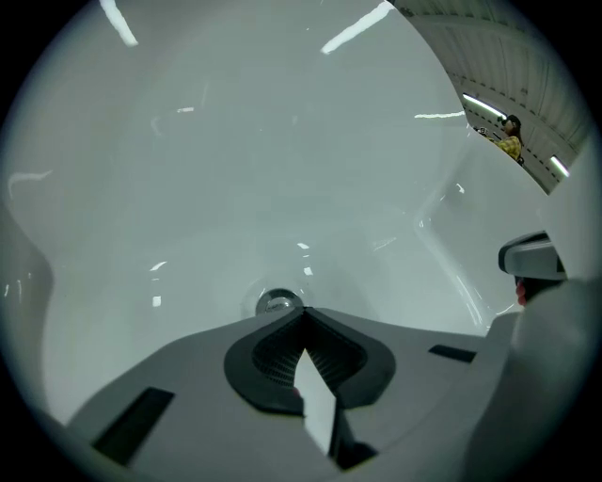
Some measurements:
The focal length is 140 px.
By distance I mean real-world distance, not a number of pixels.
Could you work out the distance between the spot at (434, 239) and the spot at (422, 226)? 0.062m
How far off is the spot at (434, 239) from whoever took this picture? 0.393m
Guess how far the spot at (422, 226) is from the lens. 0.412m
